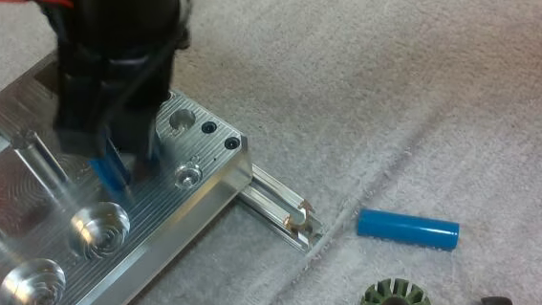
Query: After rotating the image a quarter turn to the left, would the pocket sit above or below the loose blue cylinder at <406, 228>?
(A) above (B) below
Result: (B) below
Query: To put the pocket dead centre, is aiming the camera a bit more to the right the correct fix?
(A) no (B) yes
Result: (A) no
